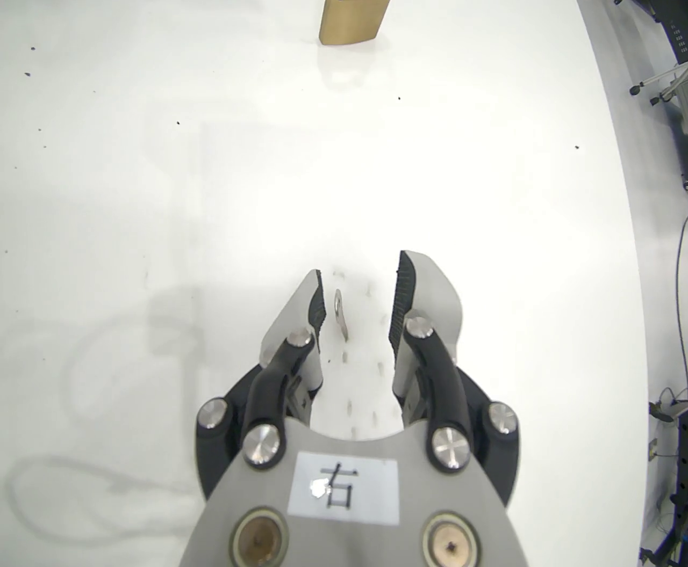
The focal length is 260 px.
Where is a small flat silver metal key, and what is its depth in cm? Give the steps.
Pixel: (341, 314)
Endpoints: (335, 290), (344, 341)
Span in the image = √((344 - 335)² + (341 - 290)²) = 52 px
True span ≈ 3.1 cm
Distance from the camera = focal length · true span / span in the image = 260 · 3.1 / 52 = 15.5 cm
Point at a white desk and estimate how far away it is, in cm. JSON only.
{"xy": [484, 161], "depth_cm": 19.9}
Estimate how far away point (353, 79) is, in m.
0.177
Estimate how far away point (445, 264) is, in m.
0.179
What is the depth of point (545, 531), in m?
0.179
